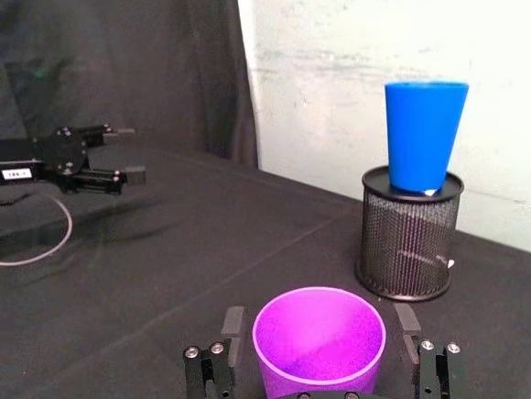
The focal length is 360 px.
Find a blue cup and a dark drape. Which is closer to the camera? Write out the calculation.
Blue cup: at (424, 110), depth ≈ 26.1 cm
Dark drape: at (143, 57), depth ≈ 82.3 cm
Comparison: 26.1 < 82.3
Closer to the camera: blue cup
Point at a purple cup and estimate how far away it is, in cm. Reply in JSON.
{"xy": [318, 337], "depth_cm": 20.7}
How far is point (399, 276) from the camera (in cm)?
30.8
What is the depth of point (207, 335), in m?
0.28
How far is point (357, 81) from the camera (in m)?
0.78
